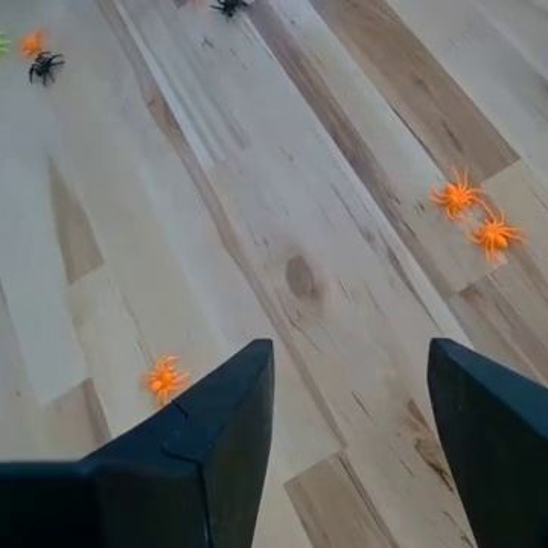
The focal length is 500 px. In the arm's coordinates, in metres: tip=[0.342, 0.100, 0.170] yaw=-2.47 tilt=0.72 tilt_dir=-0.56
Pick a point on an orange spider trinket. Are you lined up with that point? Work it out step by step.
Orange spider trinket: at (493, 236)
Where the gripper would land if lowered straight down: (424, 403)
Error right in the image ≈ 0.047 m
Error up in the image ≈ 0.094 m
Image right, in the arm's axes = (cos(yaw), sin(yaw)) = (cos(-2.47), sin(-2.47)) = (-0.783, -0.622)
Image up, in the arm's axes = (-sin(yaw), cos(yaw)) = (0.622, -0.783)
Move = error right × image right + error up × image up = 0.047 × (-0.783, -0.622) + 0.094 × (0.622, -0.783) = (0.022, -0.103) m
New position = tip + move = (0.342, 0.100) + (0.022, -0.103) = (0.364, -0.003) m
Distance to move = √(0.022² + (-0.103)²) = 0.105 m
Lined up (within 0.02 m)? 0.105 ≥ 0.02, so no
